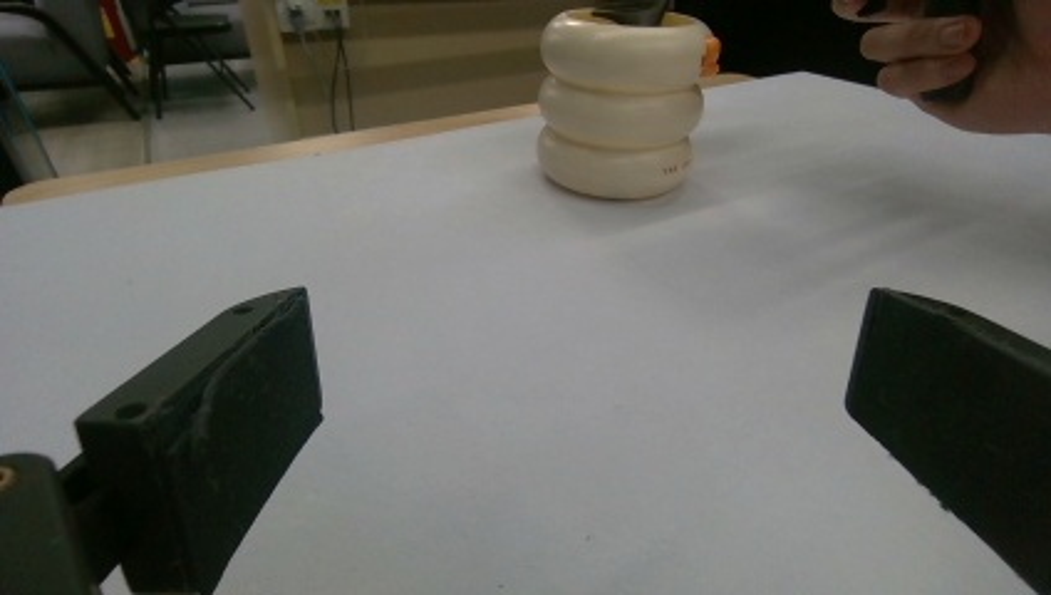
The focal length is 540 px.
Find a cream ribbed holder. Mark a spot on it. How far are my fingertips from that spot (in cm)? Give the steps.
Where the fingertips would meet: pixel (573, 307), depth ≈ 11.2 cm
Cream ribbed holder: pixel (623, 100), depth ≈ 30.2 cm
Ahead = object depth - fingertip depth = 30.2 - 11.2 = 19.0 cm
Right of the fingertips ≈ 4.5 cm
Down from the fingertips ≈ -11.3 cm
Straight-line distance = sqrt(ahead^2 + right^2 + down^2) = sqrt(19.0^2 + 4.5^2 + (-11.3)^2) = 22.6 cm
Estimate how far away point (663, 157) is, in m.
0.324
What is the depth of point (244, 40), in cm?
271.0
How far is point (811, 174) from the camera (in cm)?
38.6
